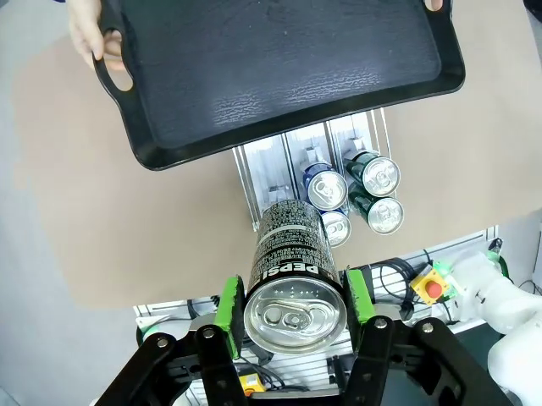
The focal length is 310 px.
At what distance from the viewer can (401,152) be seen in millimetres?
506

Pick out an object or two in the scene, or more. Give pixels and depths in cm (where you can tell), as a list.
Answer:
- can [293, 279]: 14.0 cm
- tray [279, 68]

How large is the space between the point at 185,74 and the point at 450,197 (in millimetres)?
509

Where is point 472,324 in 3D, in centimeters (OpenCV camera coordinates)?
(59.0, 34.3, 70.9)

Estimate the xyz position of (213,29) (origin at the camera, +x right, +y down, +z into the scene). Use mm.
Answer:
(-64, -202, 305)

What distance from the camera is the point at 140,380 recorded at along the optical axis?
9.1 cm

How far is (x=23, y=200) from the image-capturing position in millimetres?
1550

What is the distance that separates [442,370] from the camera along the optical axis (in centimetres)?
8.4

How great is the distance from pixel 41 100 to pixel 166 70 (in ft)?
1.322

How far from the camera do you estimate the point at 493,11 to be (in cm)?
41.5

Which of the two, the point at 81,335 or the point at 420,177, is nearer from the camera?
the point at 420,177

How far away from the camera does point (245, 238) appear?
0.557 metres

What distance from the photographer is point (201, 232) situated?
0.556m

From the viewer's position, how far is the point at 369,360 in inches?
3.53

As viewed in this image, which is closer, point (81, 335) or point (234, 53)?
point (234, 53)

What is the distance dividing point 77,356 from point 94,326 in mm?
499

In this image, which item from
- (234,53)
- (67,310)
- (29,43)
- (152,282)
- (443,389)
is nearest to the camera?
(443,389)

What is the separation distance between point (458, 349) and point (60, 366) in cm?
303.9
